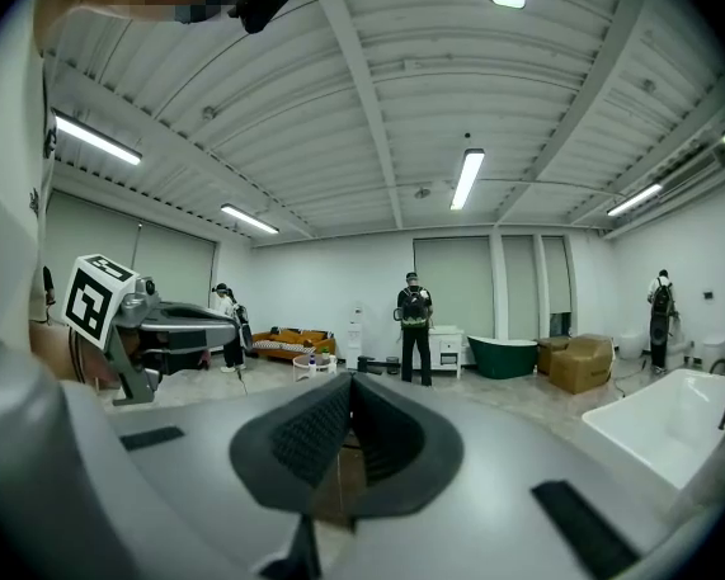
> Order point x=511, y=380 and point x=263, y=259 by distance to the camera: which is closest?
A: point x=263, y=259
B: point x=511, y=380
B: point x=511, y=380
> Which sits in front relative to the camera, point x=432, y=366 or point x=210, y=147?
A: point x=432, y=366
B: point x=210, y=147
B: point x=210, y=147
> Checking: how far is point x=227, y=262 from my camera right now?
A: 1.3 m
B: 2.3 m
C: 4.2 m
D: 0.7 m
C: 4.2 m
